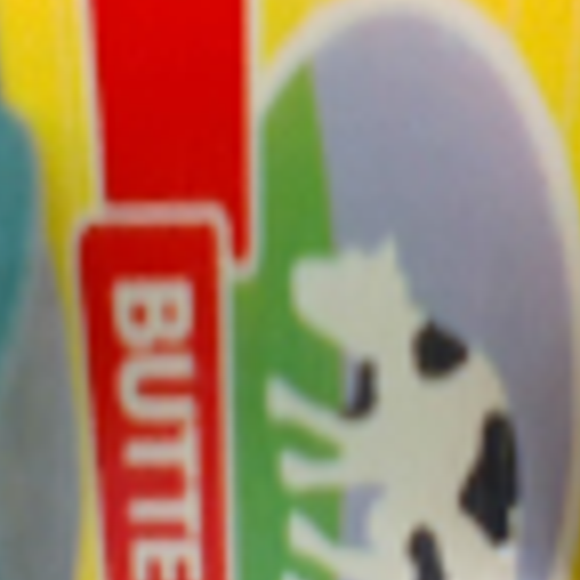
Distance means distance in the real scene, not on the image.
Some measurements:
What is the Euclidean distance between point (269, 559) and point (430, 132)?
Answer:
The straight-line distance between point (269, 559) and point (430, 132) is 3 cm.
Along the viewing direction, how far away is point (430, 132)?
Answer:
The camera is separated from point (430, 132) by 7 cm.
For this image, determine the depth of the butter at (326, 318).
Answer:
Relative to the camera, the butter at (326, 318) sits at a depth of 7 cm.
